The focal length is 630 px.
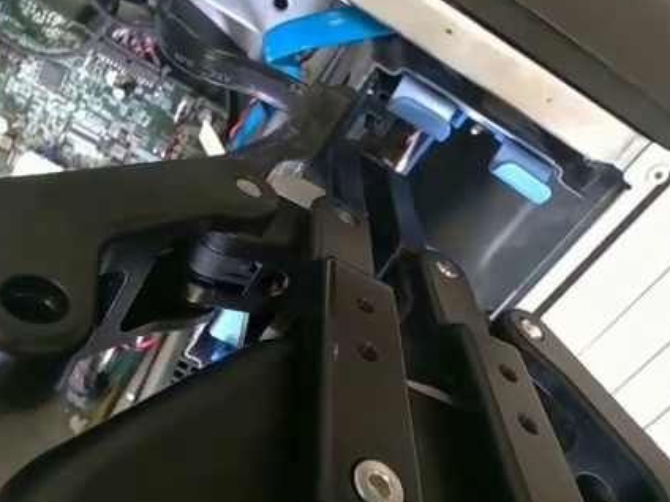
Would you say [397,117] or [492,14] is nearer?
[492,14]

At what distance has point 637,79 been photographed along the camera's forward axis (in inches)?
5.31

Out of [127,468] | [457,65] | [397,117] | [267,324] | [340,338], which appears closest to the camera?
[127,468]

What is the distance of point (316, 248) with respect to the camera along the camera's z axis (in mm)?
111

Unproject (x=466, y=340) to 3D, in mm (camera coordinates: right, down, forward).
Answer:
(21, 14, 102)

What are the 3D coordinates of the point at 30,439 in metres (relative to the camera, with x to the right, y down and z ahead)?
(-0.032, 0.020, 0.067)

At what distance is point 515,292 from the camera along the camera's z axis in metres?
0.178

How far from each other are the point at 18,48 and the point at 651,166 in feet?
0.910

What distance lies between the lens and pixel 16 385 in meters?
0.068

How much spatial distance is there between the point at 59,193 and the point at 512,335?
80mm

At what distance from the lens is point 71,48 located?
29.3 cm

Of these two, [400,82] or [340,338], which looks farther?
[400,82]

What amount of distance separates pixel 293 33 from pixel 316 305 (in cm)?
7.9

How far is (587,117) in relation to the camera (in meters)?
0.142

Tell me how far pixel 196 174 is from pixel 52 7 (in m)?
0.237

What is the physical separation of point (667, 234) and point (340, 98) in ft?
0.835

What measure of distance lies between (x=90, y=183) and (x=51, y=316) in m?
0.026

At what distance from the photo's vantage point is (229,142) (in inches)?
9.85

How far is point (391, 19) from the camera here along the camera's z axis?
132mm

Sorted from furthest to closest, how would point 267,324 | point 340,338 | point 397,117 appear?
point 397,117
point 267,324
point 340,338

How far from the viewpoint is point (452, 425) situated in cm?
9.2

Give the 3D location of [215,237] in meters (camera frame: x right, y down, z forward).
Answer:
(-0.020, -0.002, 0.107)

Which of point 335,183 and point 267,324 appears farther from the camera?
point 335,183
